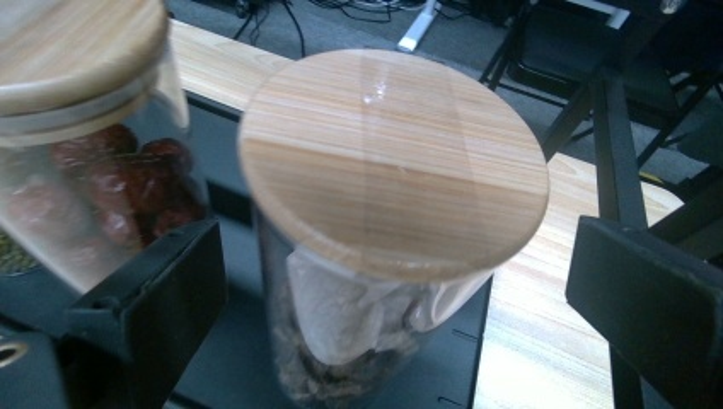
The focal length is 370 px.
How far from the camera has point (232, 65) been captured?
401mm

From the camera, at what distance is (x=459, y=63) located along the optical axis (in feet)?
6.184

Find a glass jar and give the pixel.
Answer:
[358,339]

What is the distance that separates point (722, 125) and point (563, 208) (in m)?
1.267

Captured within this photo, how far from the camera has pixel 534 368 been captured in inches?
9.71

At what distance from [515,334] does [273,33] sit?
178.0 cm

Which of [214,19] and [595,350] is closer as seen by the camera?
[595,350]

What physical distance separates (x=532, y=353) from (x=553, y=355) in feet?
0.051

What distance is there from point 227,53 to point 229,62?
0.053ft

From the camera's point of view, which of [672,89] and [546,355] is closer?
[546,355]

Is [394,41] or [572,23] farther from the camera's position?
[394,41]

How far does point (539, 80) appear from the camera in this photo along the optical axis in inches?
33.45

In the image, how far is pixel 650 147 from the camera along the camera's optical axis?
1026 millimetres

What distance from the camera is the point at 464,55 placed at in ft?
6.387

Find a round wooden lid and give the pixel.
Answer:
(393, 157)

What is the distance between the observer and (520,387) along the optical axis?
237 mm

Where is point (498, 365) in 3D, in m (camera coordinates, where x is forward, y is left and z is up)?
(0.244, -0.091, -0.107)

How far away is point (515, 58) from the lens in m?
0.864

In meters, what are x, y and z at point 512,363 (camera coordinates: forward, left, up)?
(0.246, -0.101, -0.107)
